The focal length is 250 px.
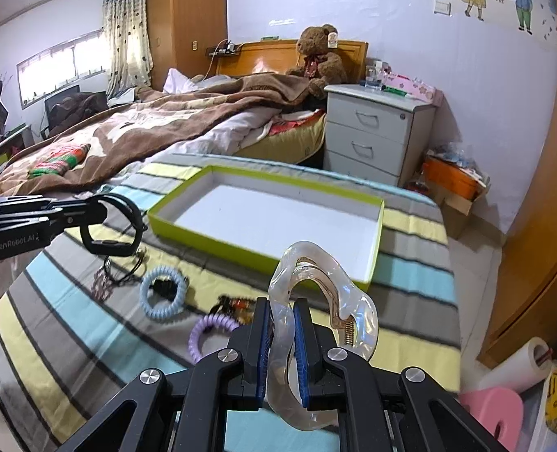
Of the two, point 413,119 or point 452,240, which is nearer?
point 413,119

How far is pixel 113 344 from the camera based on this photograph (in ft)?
0.614

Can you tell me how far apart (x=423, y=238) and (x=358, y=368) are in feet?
0.985

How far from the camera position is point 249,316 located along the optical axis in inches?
8.45

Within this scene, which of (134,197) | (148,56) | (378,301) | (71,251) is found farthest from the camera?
(148,56)

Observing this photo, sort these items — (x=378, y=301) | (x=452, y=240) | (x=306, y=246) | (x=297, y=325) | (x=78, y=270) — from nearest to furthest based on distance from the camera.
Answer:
(x=297, y=325) < (x=306, y=246) < (x=378, y=301) < (x=78, y=270) < (x=452, y=240)

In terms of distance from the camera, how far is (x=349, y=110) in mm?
956

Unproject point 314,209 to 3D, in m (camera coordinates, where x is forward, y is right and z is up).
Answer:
(0.350, 0.050, 0.023)

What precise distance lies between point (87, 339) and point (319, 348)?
0.251m

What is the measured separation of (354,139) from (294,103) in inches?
13.01

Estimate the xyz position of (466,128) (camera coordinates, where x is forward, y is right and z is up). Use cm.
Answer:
(95.9, 95.4, 51.9)

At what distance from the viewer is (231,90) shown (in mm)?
1283

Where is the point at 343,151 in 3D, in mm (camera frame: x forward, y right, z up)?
(1080, 290, 340)

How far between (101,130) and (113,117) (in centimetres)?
34.5

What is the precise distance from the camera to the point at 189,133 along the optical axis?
0.852 metres

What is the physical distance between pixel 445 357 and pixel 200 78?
240.2cm

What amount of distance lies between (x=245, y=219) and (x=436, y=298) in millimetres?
256

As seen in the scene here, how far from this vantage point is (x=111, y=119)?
3.684 feet

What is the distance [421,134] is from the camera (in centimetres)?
96.8

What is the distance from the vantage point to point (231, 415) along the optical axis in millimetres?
149

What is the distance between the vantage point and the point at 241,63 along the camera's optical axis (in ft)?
5.885

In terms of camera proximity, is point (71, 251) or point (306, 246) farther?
point (71, 251)

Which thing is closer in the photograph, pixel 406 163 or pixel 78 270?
pixel 78 270
